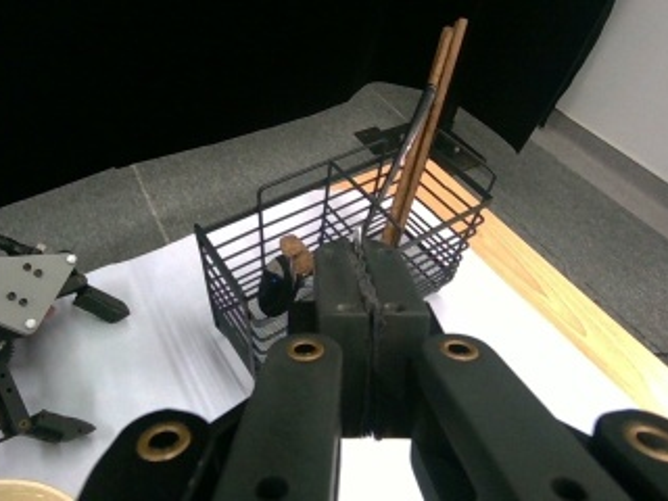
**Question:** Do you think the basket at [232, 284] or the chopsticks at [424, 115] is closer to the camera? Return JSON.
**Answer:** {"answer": "basket"}

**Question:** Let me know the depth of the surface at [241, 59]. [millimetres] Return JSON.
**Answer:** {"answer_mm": 1216}

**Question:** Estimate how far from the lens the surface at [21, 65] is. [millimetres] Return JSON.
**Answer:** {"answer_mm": 930}

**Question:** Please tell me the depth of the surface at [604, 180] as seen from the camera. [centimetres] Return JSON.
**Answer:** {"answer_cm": 163.3}

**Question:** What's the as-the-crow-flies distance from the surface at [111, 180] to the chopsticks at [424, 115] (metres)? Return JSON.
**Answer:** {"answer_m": 1.207}

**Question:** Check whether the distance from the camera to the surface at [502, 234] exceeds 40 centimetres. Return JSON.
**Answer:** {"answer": true}

